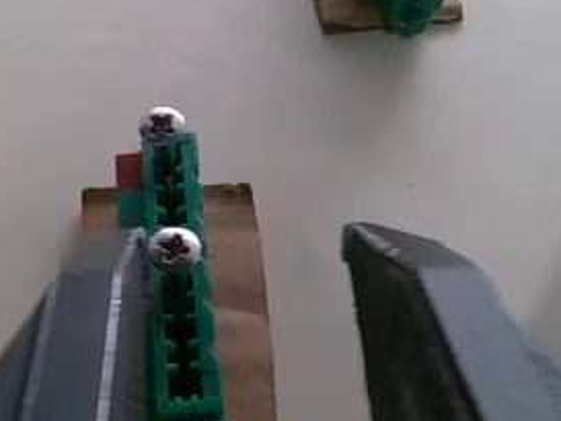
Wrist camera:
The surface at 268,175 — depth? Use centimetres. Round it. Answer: 13 cm
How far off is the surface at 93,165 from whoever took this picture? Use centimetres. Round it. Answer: 13 cm
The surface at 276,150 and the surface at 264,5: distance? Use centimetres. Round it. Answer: 3 cm
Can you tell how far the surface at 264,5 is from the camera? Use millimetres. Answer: 155 mm
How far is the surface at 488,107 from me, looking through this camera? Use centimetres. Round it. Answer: 14 cm
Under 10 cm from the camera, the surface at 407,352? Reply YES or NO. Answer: YES
